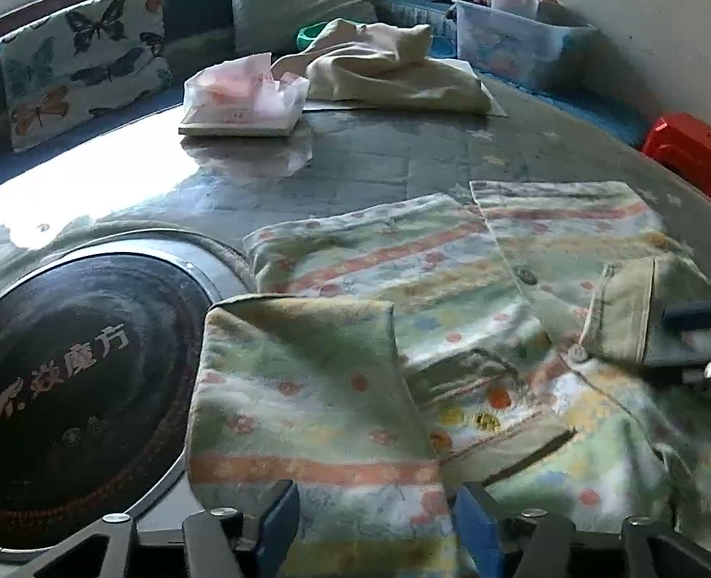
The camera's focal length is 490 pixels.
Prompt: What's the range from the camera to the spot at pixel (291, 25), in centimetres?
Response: about 173.2 cm

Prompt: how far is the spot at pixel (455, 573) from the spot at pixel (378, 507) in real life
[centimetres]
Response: about 4.1 cm

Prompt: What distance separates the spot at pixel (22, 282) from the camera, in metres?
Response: about 0.329 m

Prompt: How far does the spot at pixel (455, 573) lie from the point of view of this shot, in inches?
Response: about 6.4 in

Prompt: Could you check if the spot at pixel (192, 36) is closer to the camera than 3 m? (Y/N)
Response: Y

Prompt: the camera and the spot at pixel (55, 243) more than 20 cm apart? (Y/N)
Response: Y

